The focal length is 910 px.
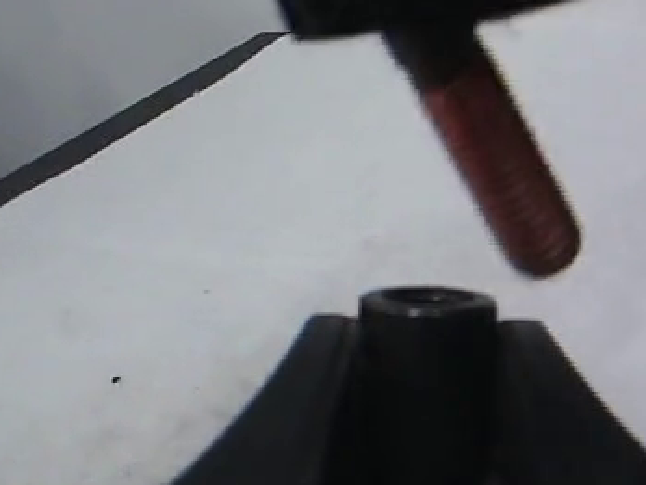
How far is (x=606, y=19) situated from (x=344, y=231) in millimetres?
361

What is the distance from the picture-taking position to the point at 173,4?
3.083 feet

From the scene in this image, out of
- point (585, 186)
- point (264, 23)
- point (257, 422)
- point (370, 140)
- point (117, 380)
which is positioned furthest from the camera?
point (264, 23)

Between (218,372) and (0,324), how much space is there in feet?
0.470

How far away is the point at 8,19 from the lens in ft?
3.565

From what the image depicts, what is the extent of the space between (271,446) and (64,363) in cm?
38.9

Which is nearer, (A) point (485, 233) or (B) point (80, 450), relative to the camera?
(B) point (80, 450)

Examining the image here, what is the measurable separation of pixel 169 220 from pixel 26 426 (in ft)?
0.587

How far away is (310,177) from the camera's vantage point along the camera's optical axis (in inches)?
22.95

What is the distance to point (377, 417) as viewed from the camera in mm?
109

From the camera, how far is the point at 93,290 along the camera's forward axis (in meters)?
0.514

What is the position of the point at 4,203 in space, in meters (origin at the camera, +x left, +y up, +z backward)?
(0.213, 0.028, -0.649)

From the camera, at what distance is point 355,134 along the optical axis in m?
0.628

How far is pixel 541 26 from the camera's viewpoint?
753 mm

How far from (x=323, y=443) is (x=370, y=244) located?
15.98 inches

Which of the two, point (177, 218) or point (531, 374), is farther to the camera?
point (177, 218)

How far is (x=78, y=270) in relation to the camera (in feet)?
1.762

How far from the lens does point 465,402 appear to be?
0.108 meters

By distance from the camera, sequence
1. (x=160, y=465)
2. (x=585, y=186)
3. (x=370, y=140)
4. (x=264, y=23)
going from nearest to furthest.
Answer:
1. (x=160, y=465)
2. (x=585, y=186)
3. (x=370, y=140)
4. (x=264, y=23)

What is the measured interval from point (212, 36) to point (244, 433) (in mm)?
885

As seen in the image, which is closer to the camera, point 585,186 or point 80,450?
point 80,450

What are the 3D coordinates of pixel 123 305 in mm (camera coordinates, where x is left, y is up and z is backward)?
(101, -31, -491)

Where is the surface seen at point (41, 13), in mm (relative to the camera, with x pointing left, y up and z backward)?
(315, 258, -1050)
